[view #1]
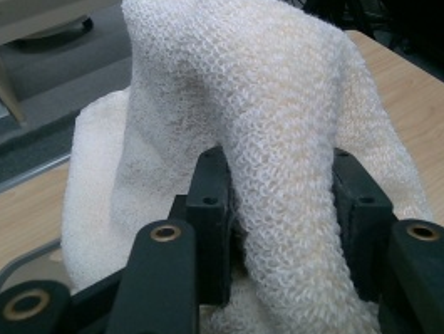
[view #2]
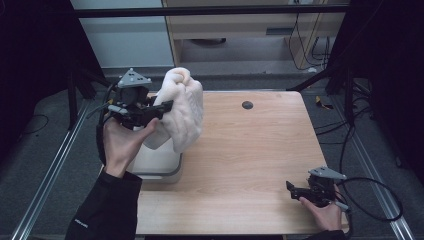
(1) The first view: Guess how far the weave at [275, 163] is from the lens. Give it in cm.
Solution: approximately 8.4 centimeters
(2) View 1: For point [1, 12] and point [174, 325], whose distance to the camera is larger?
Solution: point [1, 12]
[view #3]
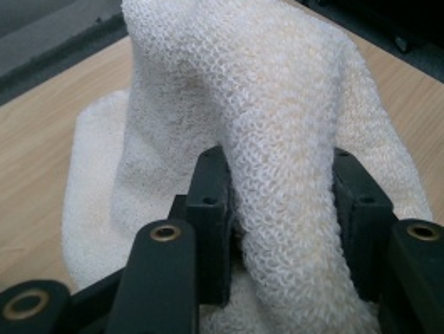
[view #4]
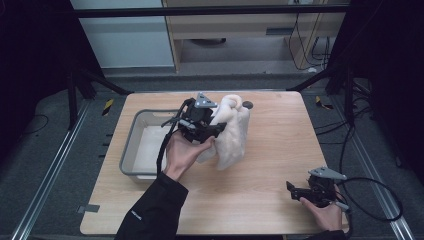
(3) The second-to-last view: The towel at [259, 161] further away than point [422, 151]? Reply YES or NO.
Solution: NO
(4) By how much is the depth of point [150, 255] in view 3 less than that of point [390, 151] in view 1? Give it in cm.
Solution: 4.8 centimeters
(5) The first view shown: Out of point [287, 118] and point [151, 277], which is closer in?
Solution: point [151, 277]
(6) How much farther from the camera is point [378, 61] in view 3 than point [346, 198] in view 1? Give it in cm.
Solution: 38.5 centimeters
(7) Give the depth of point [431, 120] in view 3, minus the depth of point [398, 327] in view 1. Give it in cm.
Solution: 34.4 centimeters
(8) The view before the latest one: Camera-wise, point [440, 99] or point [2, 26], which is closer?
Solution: point [440, 99]
